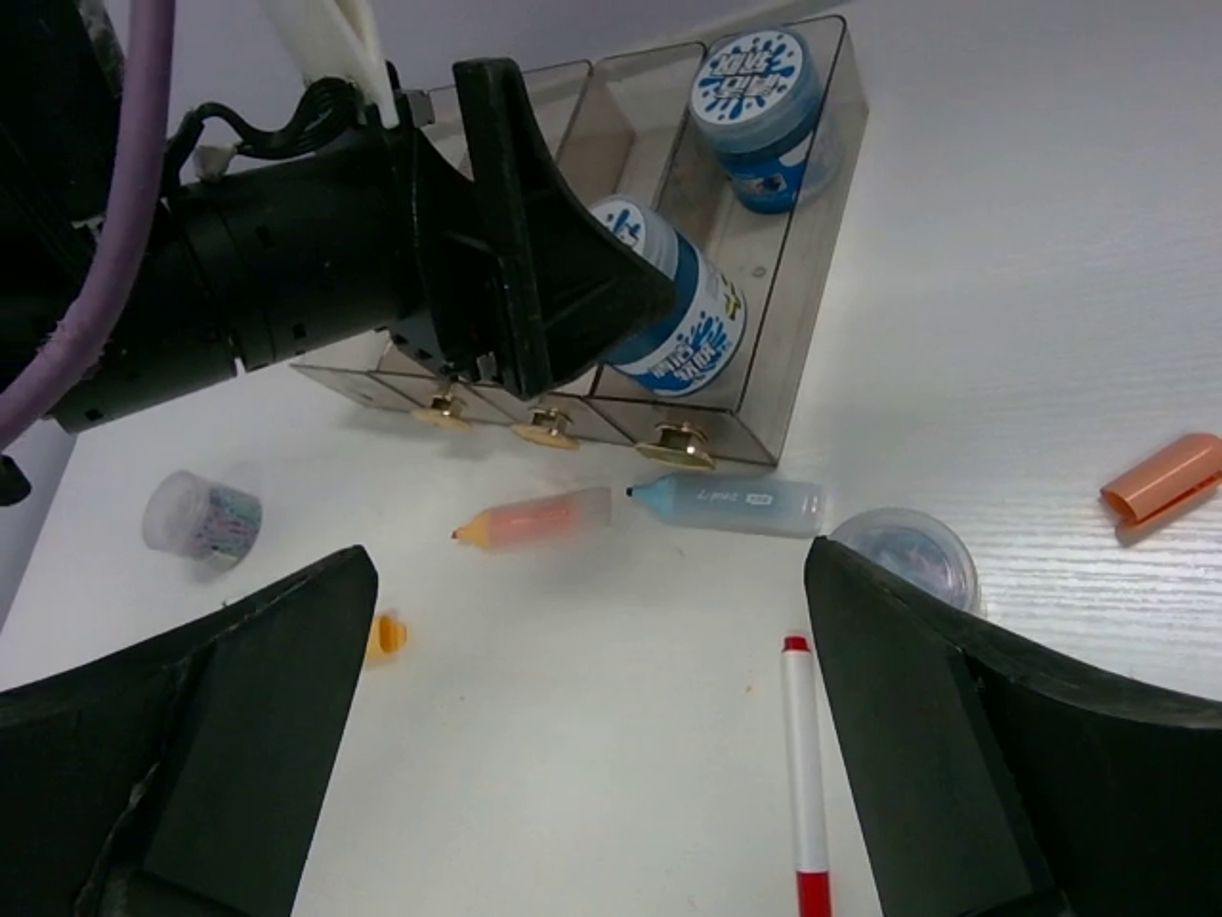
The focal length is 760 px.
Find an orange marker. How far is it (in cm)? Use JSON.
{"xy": [537, 522], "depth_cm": 41.5}
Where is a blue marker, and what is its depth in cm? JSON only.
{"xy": [730, 505], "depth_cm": 36.1}
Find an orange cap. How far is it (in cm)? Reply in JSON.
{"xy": [1163, 480], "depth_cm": 27.3}
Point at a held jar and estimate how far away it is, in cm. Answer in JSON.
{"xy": [676, 318], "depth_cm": 30.2}
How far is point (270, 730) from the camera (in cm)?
10.4
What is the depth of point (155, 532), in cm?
52.7
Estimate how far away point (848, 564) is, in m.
0.126
